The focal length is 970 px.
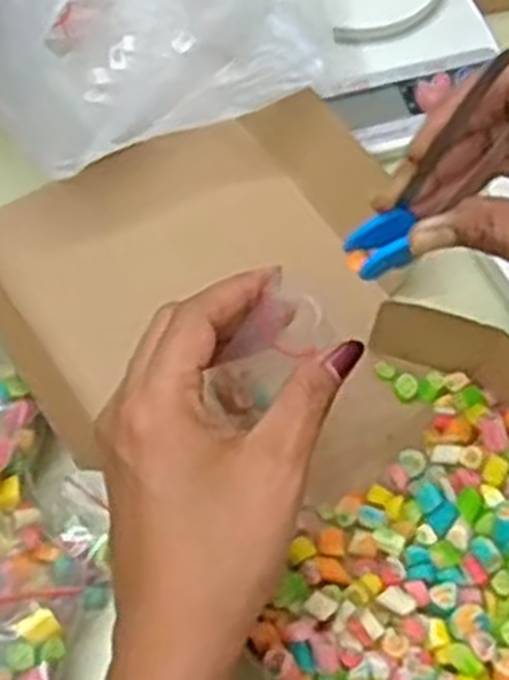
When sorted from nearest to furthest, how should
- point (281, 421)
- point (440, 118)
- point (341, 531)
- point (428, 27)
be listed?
point (440, 118) < point (281, 421) < point (341, 531) < point (428, 27)

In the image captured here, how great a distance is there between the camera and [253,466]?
0.334 meters

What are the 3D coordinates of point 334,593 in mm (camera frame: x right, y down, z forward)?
(33, 103, 413)

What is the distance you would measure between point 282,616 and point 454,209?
7.25 inches

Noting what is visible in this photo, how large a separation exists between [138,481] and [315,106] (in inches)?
9.17

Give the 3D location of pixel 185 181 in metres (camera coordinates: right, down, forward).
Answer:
(-0.037, -0.085, 0.511)

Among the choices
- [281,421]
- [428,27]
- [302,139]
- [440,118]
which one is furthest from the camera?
[428,27]

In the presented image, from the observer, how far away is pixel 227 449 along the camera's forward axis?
336mm

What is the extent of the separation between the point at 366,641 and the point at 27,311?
21.7cm

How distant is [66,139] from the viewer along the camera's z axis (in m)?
0.461

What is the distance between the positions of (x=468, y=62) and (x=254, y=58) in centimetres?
14.5

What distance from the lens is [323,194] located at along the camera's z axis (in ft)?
1.643

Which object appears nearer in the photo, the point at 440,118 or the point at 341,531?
the point at 440,118

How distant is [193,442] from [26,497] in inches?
4.51

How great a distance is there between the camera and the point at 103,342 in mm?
478

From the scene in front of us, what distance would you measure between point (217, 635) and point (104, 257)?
0.228 m

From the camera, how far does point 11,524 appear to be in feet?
1.326

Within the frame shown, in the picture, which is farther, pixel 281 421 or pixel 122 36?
pixel 122 36

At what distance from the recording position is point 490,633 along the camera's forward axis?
401 millimetres

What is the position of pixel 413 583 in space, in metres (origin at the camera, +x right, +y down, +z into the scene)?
(0.066, 0.100, 0.415)

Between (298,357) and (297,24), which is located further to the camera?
(297,24)

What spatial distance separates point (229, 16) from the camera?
504mm

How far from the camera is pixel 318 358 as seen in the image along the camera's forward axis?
364 mm
